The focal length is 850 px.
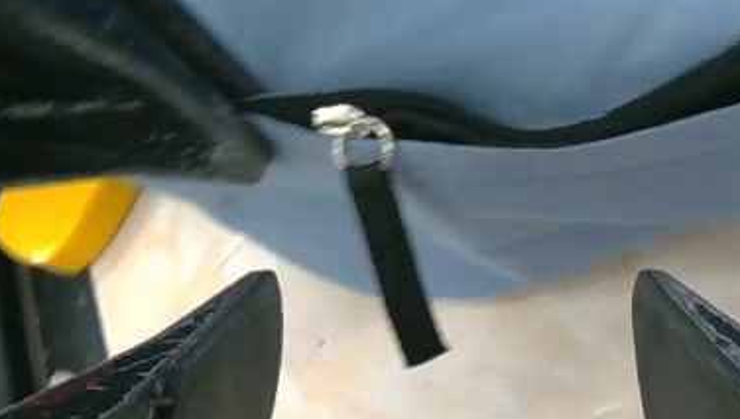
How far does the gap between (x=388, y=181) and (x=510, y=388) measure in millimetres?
110

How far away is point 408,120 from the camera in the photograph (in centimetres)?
17.7

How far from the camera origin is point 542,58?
0.600ft

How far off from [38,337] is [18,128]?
19.0 cm

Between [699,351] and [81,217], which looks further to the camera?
[81,217]

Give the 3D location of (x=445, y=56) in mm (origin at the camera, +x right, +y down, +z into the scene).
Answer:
(17, -35, 192)

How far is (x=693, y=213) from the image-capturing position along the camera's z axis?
0.642ft

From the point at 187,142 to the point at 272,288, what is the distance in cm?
5.3

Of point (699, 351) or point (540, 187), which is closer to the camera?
point (699, 351)

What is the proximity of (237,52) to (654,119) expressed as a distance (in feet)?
0.34

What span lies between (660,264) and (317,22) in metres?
0.12

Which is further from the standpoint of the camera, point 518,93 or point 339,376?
point 339,376

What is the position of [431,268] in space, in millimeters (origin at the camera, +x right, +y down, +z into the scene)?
(19, 18, 260)

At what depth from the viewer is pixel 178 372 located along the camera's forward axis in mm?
102

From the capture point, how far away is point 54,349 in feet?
1.11

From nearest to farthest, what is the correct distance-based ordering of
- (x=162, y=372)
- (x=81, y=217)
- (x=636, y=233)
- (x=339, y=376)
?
(x=162, y=372)
(x=636, y=233)
(x=339, y=376)
(x=81, y=217)

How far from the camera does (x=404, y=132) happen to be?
17.8 cm

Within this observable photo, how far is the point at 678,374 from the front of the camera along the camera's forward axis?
0.374ft

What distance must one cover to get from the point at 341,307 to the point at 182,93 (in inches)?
5.30

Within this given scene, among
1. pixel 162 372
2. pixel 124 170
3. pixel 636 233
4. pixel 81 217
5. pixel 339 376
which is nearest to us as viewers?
pixel 162 372

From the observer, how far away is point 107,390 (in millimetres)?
97

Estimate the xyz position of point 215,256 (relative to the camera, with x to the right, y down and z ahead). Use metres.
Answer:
(-0.054, 0.017, 0.317)

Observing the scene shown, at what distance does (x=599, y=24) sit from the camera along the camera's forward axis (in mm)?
178
